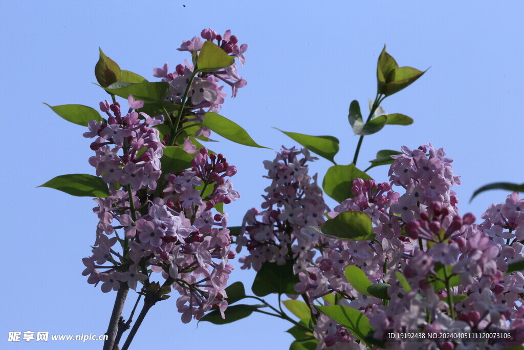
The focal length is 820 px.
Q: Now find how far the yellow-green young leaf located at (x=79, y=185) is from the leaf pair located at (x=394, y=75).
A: 10.4 inches
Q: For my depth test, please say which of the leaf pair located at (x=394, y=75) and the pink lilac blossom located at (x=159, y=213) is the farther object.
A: the leaf pair
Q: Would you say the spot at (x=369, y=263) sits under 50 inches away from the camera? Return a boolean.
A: true
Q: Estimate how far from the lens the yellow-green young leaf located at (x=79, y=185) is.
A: 24.4 inches
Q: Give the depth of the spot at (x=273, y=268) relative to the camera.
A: 25.6 inches
